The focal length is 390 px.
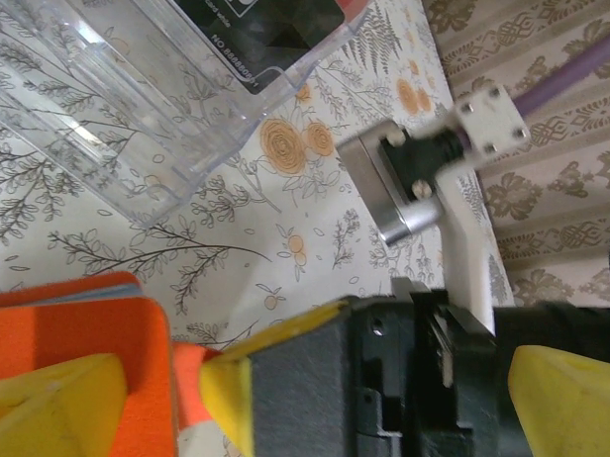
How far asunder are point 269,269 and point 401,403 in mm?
119

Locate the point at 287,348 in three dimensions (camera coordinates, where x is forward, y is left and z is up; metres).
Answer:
(0.122, 0.005, -0.038)

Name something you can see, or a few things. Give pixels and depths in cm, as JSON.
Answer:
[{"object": "holder", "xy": [79, 321], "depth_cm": 9.7}]

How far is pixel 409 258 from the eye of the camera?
0.34 metres

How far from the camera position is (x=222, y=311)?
0.642ft

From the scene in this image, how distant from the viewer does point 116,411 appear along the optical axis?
0.302 feet

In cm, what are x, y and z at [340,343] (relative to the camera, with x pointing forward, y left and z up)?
(11.9, -1.1, -3.6)

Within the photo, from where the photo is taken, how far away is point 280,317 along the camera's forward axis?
221mm

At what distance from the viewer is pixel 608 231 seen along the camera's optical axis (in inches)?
18.21

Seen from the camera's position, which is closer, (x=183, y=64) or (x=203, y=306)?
(x=203, y=306)

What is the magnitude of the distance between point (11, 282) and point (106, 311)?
0.07 meters

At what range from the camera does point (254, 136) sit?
23.9 cm

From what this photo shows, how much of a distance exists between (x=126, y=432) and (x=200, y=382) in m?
0.06

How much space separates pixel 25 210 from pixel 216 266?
0.278 ft

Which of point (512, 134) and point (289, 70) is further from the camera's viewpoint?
point (289, 70)

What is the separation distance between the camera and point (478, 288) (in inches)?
4.56

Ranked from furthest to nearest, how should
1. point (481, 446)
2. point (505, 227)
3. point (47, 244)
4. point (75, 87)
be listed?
point (505, 227)
point (75, 87)
point (47, 244)
point (481, 446)

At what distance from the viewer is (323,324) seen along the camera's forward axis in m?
0.12
